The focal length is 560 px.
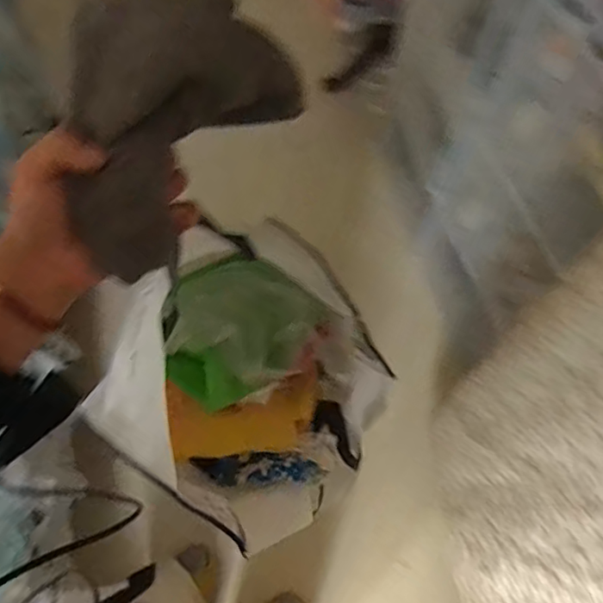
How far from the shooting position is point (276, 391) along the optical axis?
0.770 m

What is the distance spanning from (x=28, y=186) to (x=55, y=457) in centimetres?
87.5

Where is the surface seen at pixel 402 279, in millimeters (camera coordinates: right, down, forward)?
(245, -54, 1371)

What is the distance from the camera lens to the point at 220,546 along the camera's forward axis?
122.3 centimetres

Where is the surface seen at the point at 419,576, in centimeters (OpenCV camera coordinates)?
(24.6, 57.9, 120.2)

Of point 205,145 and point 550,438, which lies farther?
point 205,145

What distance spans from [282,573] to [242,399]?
69.9 cm

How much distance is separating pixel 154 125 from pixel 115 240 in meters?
0.074

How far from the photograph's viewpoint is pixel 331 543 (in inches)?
49.86

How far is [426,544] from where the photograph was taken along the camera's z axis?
1220mm

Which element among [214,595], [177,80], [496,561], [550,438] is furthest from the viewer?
[214,595]

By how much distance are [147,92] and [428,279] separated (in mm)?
1106

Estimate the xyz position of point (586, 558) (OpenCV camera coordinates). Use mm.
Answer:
(308, 279, 626)

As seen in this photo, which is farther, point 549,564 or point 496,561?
point 496,561

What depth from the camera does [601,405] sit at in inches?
21.82

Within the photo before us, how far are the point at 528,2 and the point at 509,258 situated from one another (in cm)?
51.7

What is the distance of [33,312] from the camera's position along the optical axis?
345mm

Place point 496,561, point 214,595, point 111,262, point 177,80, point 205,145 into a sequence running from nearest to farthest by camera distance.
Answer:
point 177,80 < point 111,262 < point 496,561 < point 205,145 < point 214,595

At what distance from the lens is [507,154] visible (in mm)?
1080

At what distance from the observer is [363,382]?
79.5cm

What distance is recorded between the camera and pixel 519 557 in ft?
2.653

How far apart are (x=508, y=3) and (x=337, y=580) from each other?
3.750ft

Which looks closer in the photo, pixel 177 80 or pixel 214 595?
pixel 177 80
